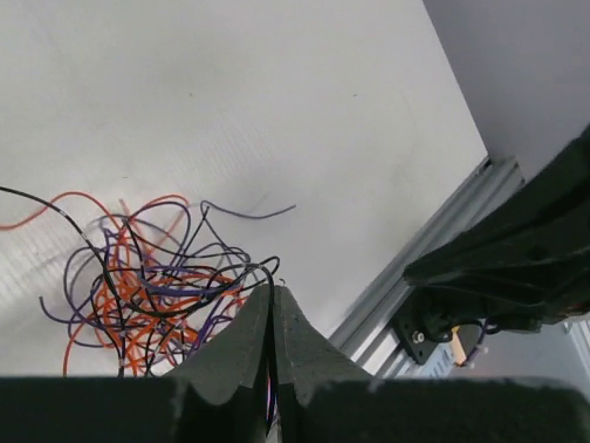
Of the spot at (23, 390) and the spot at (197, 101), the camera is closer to the spot at (23, 390).
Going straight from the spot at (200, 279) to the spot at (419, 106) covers 0.39 m.
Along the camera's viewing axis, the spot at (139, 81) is 0.37 m out.
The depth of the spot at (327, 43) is 0.52 m.
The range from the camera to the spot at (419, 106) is 0.60 m.
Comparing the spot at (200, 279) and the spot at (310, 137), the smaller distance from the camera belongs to the spot at (200, 279).
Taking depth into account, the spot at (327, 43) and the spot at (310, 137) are 0.12 m apart.
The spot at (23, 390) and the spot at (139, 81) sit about 0.38 m from each other.
